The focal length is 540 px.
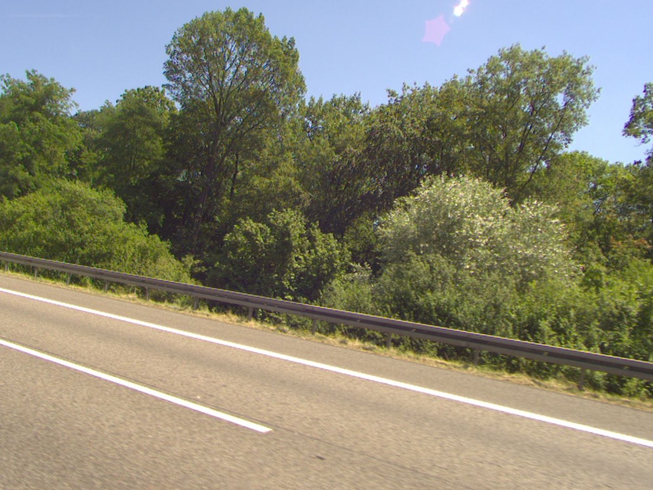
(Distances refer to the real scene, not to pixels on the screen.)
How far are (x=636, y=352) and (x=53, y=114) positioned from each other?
58.0 meters

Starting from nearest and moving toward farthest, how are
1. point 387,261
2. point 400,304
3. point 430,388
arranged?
1. point 430,388
2. point 400,304
3. point 387,261

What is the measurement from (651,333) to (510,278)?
3349mm

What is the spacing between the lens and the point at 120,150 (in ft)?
156

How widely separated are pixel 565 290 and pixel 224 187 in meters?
49.3

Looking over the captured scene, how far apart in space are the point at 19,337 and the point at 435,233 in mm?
13137

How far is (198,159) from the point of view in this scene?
49.5m

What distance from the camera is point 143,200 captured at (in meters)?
50.3

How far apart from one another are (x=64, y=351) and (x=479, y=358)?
8199mm

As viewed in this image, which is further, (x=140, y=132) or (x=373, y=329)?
(x=140, y=132)

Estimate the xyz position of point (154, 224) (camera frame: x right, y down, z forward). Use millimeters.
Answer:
(-16289, -1911, 49861)

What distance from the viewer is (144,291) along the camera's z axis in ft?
64.9

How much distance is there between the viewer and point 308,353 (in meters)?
10.4

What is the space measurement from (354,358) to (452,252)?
9401 millimetres

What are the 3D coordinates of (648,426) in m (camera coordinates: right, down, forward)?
(4.56, 2.49, 7.87)

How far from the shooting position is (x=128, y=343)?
854 centimetres

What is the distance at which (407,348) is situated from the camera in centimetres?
1453

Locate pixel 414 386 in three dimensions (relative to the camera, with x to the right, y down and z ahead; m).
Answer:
(1.35, 2.11, 8.35)

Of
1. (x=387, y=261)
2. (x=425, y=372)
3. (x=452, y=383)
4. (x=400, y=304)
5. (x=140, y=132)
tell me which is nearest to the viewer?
(x=452, y=383)

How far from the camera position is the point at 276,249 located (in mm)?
18513

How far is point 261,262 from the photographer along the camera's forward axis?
18.7m

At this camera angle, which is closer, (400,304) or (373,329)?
(373,329)

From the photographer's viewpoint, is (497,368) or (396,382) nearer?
(396,382)
